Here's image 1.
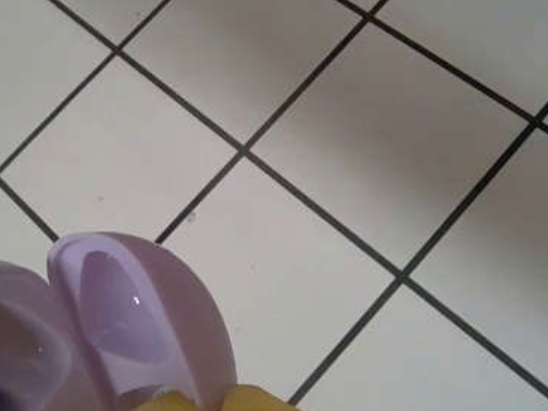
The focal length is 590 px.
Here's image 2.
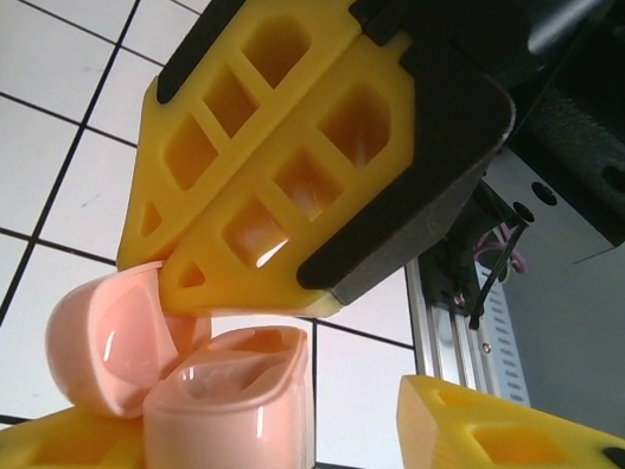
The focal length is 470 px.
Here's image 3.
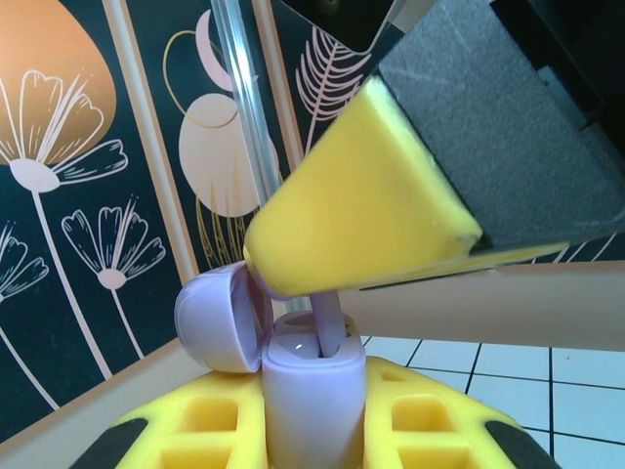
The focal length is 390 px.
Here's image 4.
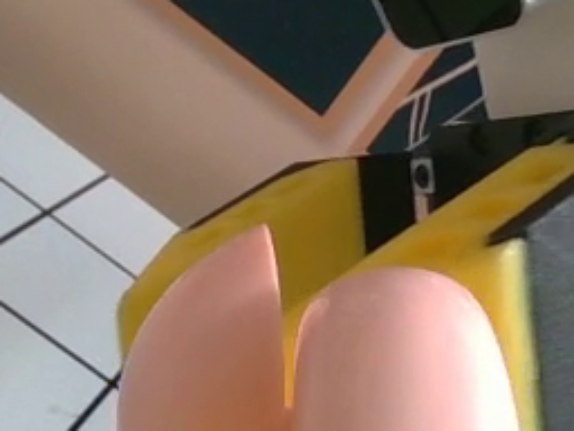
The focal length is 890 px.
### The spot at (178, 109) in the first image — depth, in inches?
Approx. 12.5 inches.

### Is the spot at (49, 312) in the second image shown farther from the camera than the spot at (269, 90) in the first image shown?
No.

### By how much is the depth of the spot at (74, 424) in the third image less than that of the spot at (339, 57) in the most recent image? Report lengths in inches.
6.5 inches.

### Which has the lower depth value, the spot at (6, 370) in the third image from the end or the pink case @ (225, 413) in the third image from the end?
The pink case @ (225, 413) in the third image from the end.

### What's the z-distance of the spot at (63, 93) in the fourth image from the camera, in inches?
Approx. 28.7 inches.

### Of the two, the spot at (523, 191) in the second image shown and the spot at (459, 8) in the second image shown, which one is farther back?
The spot at (523, 191) in the second image shown.

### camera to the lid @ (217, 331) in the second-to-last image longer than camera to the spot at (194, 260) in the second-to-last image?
No.

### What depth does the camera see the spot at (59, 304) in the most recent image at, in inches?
Approx. 19.9 inches.

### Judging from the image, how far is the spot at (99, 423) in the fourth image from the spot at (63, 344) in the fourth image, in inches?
Approx. 2.1 inches.

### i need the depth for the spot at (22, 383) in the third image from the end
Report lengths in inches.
Approx. 9.3 inches.

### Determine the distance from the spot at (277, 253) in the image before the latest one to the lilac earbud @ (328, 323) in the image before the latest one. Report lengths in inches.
Approx. 0.7 inches.

